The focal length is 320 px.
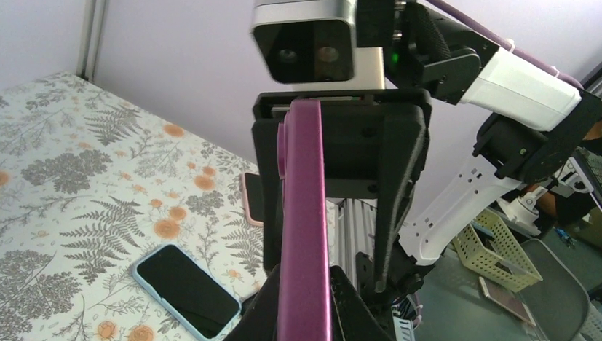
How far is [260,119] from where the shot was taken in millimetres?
172

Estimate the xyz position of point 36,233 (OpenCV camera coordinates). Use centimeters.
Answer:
(-34.9, 8.3, 41.3)

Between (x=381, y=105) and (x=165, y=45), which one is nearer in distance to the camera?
(x=381, y=105)

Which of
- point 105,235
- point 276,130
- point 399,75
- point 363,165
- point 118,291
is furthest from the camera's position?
point 105,235

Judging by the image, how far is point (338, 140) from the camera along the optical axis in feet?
0.567

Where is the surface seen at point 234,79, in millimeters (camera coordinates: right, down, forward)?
(-155, -214, 739)

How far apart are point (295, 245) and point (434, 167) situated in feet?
2.715

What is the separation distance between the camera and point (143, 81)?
76.0 centimetres

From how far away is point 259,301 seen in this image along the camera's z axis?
0.068 meters

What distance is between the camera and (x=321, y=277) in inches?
2.54

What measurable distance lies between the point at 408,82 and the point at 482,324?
28.15 inches

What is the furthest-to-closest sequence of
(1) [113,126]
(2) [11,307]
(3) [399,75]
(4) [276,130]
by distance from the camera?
(1) [113,126] > (2) [11,307] > (3) [399,75] > (4) [276,130]

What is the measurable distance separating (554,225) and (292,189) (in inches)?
64.53

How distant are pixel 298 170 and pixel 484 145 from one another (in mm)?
441

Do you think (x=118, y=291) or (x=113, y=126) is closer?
(x=118, y=291)

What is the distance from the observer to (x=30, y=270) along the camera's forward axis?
1.246ft

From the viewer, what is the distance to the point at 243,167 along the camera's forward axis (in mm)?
751

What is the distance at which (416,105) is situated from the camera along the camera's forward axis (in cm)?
16.7

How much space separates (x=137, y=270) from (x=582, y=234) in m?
5.761

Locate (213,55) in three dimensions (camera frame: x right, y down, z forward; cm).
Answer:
(-19.9, -26.3, 71.5)

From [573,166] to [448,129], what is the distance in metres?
0.267

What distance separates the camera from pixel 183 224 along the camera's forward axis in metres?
0.539

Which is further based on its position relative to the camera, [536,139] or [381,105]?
[536,139]
